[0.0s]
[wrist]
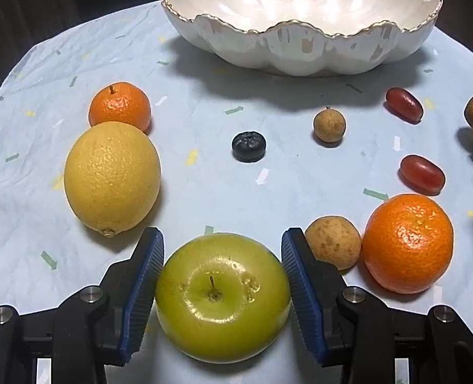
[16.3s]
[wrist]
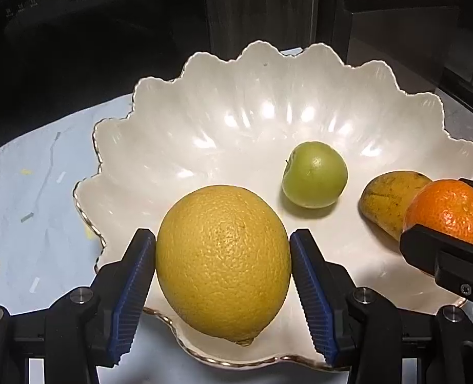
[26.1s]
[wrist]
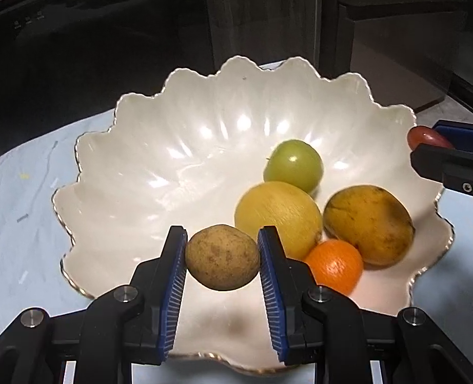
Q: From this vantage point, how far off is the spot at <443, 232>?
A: 6 inches
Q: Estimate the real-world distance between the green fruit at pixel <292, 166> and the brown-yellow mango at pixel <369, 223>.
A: 3 inches
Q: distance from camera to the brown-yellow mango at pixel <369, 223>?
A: 8 inches
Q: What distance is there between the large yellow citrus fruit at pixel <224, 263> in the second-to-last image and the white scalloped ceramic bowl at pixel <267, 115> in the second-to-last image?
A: 9 inches
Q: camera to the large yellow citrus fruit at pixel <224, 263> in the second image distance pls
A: 4 inches
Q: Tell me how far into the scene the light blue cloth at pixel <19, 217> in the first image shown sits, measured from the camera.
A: 7 inches
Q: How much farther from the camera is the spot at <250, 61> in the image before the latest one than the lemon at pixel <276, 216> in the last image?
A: 4 inches
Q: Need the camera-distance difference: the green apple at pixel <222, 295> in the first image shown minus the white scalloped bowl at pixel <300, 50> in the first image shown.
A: -4 inches
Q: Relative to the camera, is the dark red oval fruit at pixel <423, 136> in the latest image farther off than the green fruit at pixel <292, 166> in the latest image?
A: nope
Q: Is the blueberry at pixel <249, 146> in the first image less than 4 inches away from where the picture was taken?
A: nope
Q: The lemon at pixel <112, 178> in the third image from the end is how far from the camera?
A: 5 inches
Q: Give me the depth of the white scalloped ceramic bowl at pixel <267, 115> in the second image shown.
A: 12 inches
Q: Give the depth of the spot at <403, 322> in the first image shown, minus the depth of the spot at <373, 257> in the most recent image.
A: -5 inches
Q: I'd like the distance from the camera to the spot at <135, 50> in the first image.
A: 13 inches
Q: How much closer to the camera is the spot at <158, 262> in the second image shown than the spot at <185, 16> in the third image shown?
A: 20 inches
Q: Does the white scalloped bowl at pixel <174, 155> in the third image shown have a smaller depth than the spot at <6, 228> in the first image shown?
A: nope
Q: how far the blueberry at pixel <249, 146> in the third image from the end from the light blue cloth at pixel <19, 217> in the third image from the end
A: 6 inches
